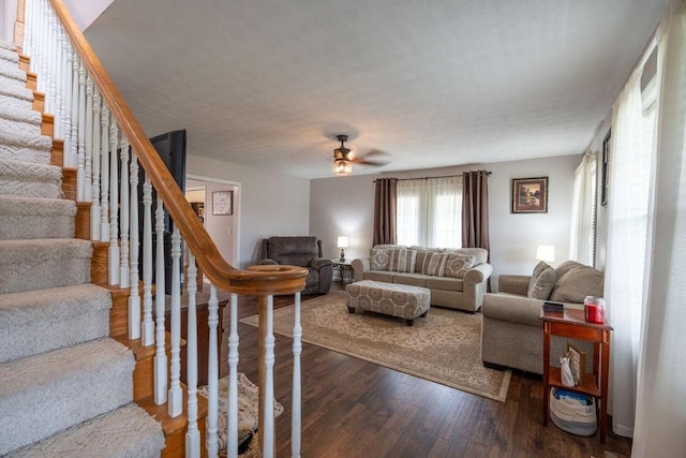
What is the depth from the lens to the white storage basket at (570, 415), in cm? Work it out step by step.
Edges: (572, 391), (572, 434)
Real span parallel to the image plane: about 26.3 cm
Span in pixels = 434 - 391 = 43 px
Focal length: about 310 px
Distance = focal length * real span / span in pixels = 310 * 26.3 / 43 = 189.6 cm
